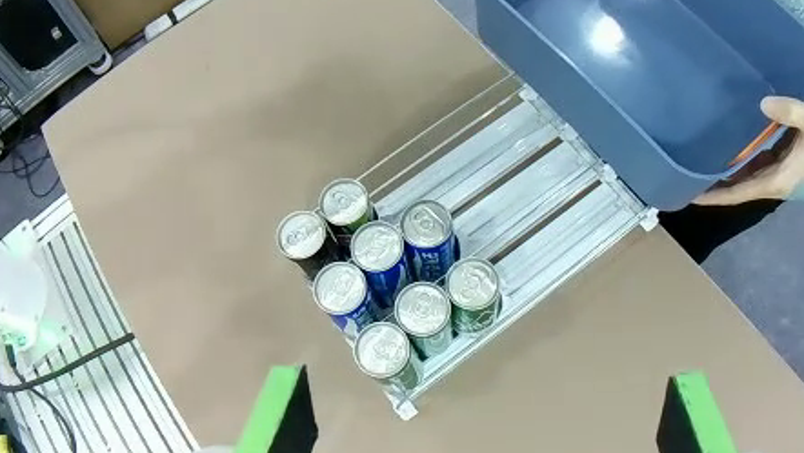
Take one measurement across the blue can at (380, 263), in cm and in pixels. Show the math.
Physical size ≈ 4.3 cm
Edge pixels: (364, 273), (404, 251)
Size in the image = √((404 - 364)² + (273 - 251)²) = 46 px
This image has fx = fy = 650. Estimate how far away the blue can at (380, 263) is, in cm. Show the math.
Distance from the camera = focal length × physical size / size in the image = 650 × 4.3 / 46 = 60.8 cm
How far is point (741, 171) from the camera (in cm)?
52.4
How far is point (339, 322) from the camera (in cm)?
63.0
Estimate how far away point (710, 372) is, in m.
0.70
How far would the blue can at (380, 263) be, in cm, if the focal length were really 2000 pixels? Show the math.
Distance from the camera = focal length × physical size / size in the image = 2000 × 4.3 / 46 = 187.0 cm
